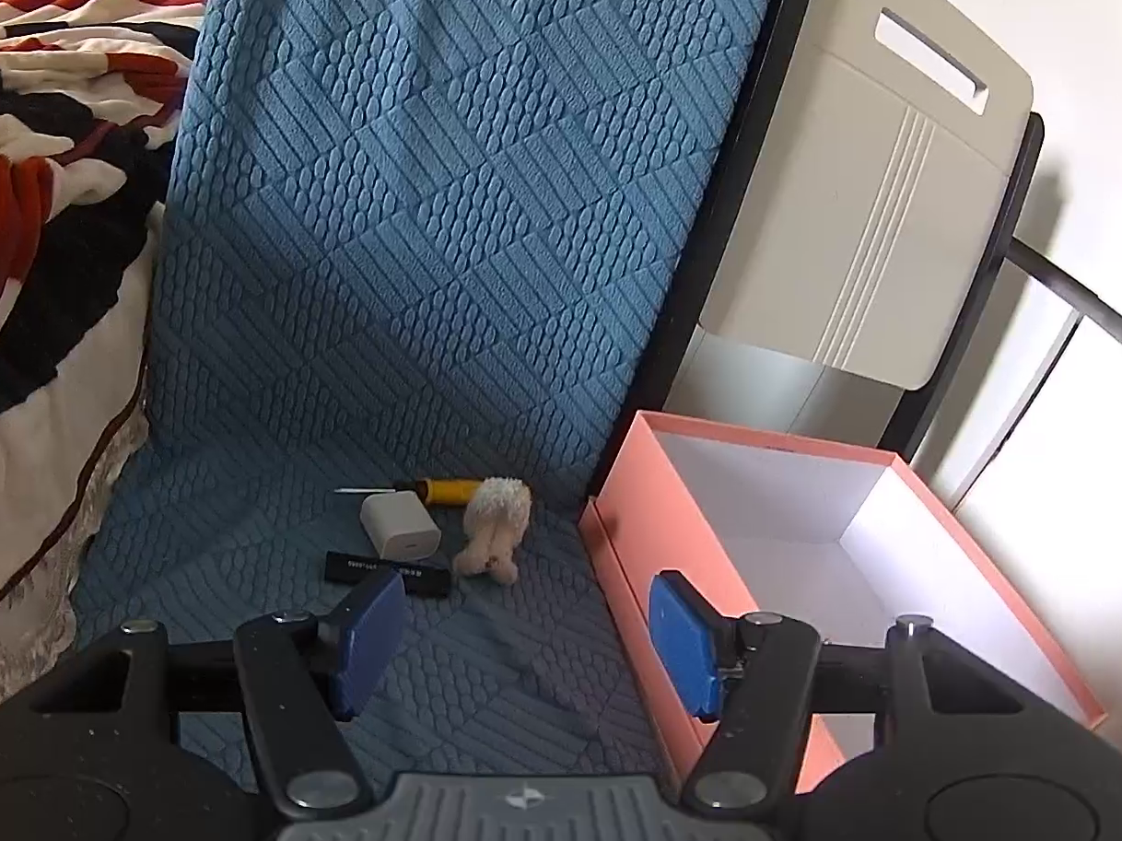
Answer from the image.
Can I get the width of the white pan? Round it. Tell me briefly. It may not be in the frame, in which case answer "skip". skip
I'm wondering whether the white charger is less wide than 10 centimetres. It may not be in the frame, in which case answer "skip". yep
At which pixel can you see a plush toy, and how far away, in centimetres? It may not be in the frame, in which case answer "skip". (494, 530), 46 centimetres
